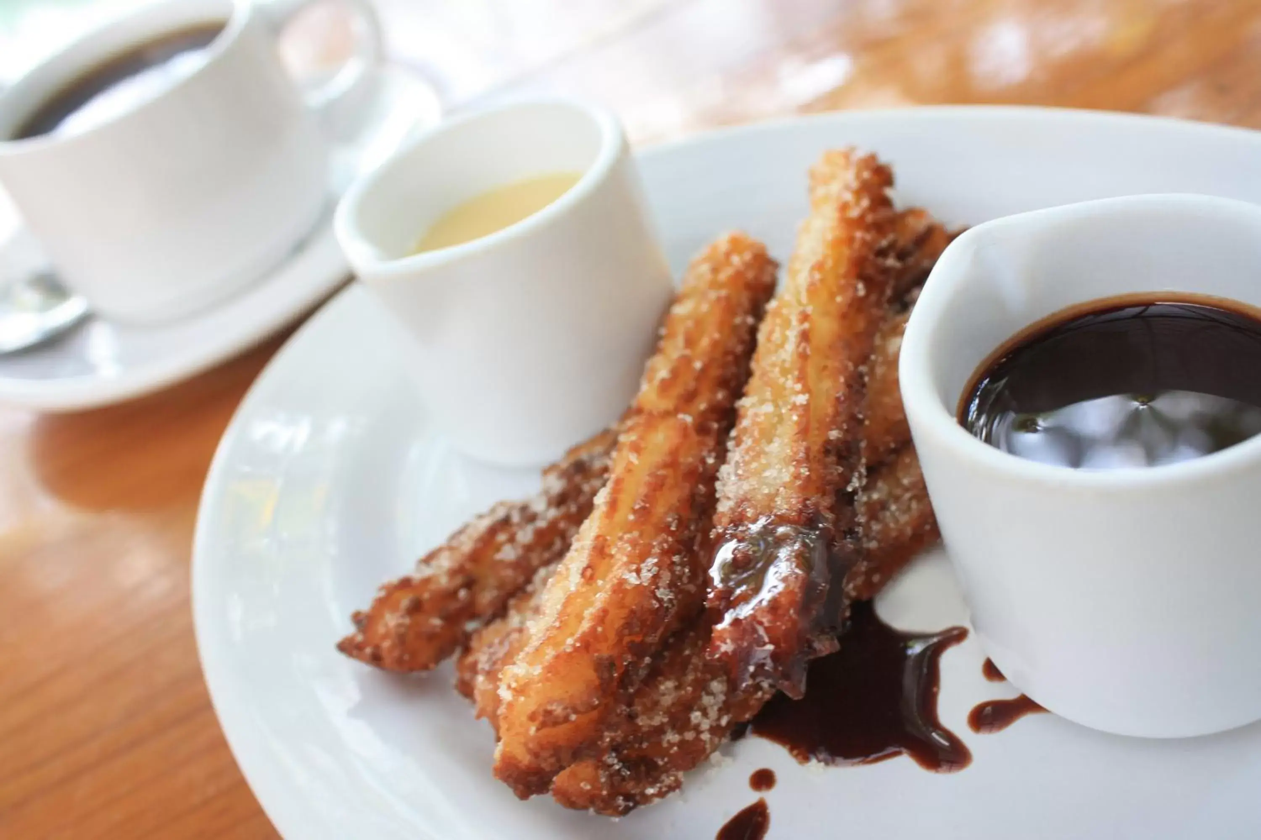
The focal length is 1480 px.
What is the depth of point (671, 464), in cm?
25.2
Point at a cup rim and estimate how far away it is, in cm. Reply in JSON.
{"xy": [494, 238], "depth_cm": 27.9}
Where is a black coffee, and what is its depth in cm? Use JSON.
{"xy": [120, 83], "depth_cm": 37.6}
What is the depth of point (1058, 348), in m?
0.234
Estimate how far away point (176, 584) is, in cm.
31.5
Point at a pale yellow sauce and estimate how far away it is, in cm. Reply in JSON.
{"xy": [496, 211], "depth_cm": 32.2}
